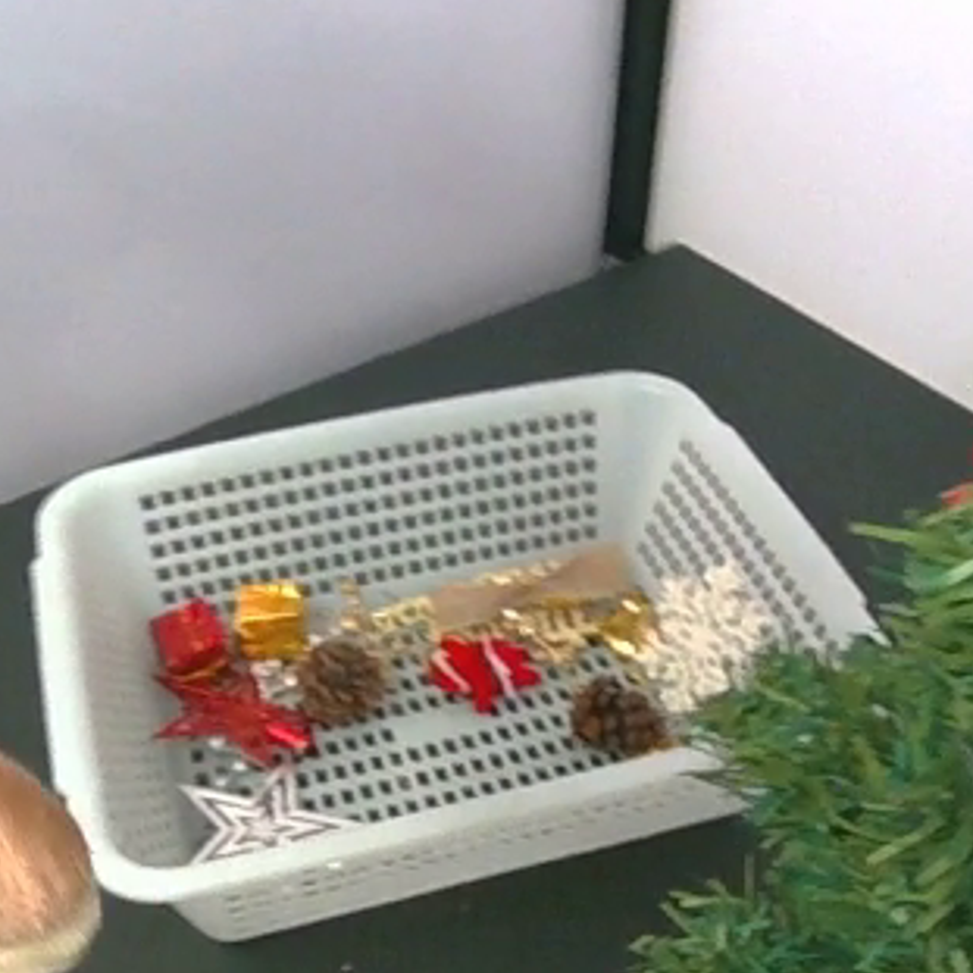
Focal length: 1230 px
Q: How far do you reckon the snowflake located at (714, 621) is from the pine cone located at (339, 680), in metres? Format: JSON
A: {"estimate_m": 0.189}
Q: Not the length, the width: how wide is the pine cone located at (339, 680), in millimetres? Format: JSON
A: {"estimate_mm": 45}
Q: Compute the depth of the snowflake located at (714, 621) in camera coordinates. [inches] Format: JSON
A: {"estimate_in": 24.1}
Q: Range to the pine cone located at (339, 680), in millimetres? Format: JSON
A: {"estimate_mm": 610}
